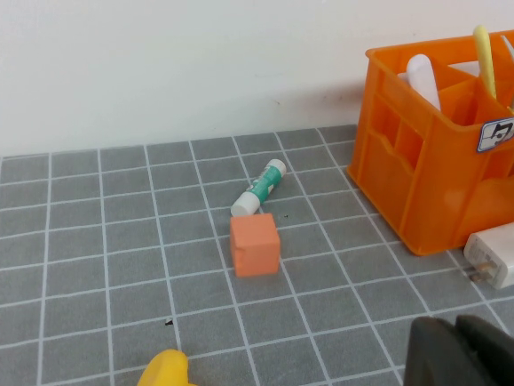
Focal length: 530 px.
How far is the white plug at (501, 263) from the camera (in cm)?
45.8
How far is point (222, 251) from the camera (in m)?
0.496
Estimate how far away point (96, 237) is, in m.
0.511
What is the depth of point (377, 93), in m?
0.493
